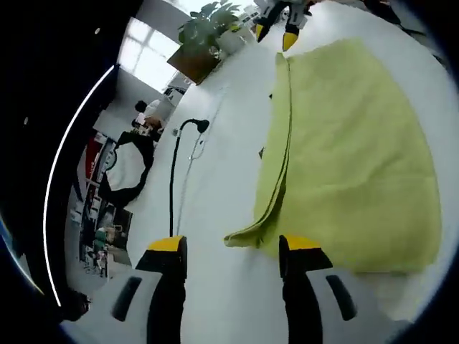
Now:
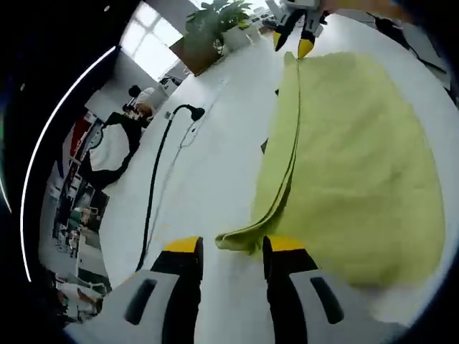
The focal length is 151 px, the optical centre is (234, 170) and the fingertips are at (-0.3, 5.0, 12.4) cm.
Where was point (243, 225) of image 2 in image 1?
[246, 226]
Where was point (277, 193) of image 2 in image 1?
[272, 195]
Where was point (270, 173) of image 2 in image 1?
[265, 177]
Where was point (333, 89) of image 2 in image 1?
[323, 83]
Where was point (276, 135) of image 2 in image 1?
[270, 139]
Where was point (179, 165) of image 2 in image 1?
[193, 177]
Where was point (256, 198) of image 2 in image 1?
[256, 201]
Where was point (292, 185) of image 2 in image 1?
[287, 187]
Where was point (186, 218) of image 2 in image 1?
[203, 225]
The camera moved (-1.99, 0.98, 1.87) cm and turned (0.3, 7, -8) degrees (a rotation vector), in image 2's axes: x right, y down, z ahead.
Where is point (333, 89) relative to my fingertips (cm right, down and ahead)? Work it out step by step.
Same point in image 1: (323, 83)
Lens distortion: too large to triangulate
Estimated depth ~ 16.0 cm
Right of the camera ~ 14.3 cm
Down from the camera ~ -11.6 cm
From the fingertips = (right, down, depth) - fingertips = (14.3, -11.6, 16.0) - (-0.3, 5.0, 12.4) = (14.6, -16.6, 3.6) cm
Between the fingers? no
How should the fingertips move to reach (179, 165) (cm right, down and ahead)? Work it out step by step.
Same point in image 1: (193, 177)
Lens distortion: small
With the camera's turn undone = (193, 177) rotated by (-0.3, -7, 8) degrees = (172, 171)
Disparity in x = 172 - 179 = -7 px, too small to triangulate
Estimated depth ~ 27.6 cm
Right of the camera ~ -10.6 cm
Down from the camera ~ -0.8 cm
From the fingertips = (right, down, depth) - fingertips = (-10.6, -0.8, 27.6) - (-0.3, 5.0, 12.4) = (-10.3, -5.8, 15.2) cm
Between the fingers? no
